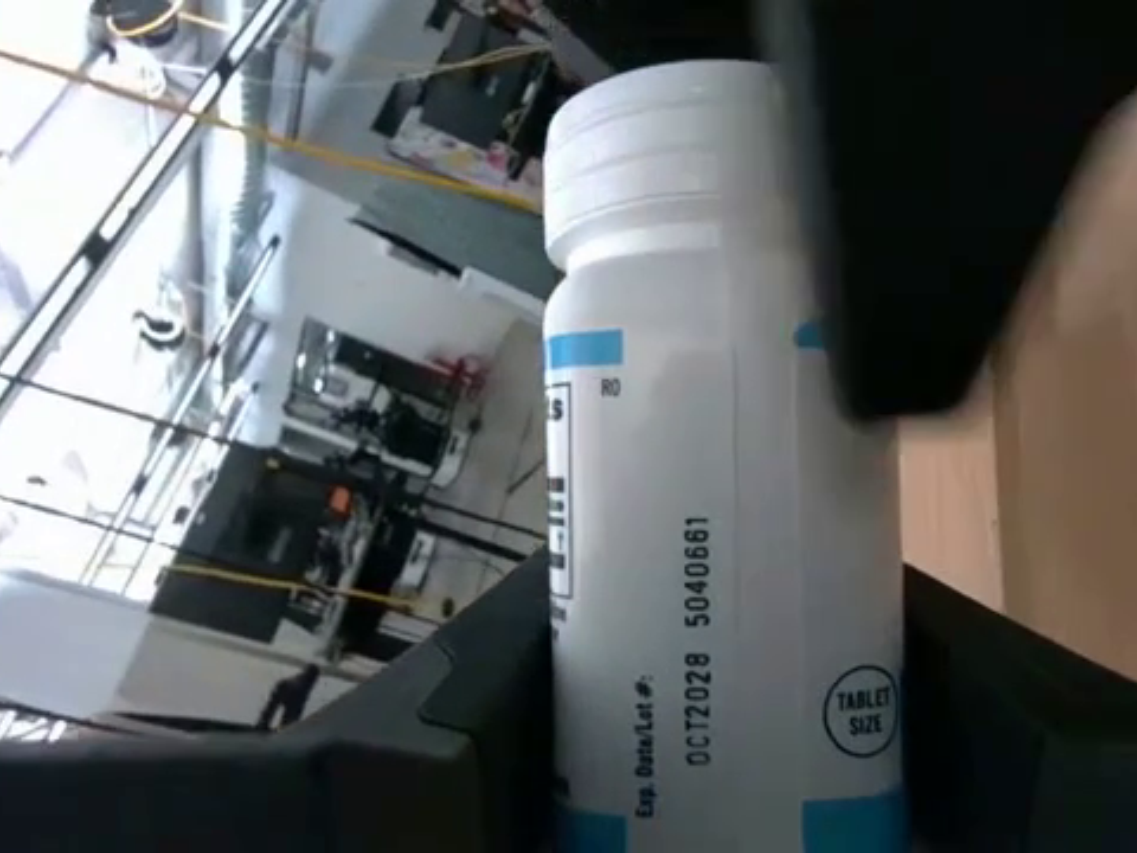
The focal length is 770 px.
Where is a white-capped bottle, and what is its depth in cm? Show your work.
Position in the image: (728, 636)
Opposite edges: (550, 464), (889, 454)
Size in the image = sqrt((889 - 550)**2 + (464 - 454)**2) = 339 px
Actual size ~ 3.2 cm
Distance = focal length * actual size / size in the image = 770 * 3.2 / 339 = 7.3 cm
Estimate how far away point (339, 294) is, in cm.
447.6
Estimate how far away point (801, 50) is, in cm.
5.0
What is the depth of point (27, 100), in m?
3.232
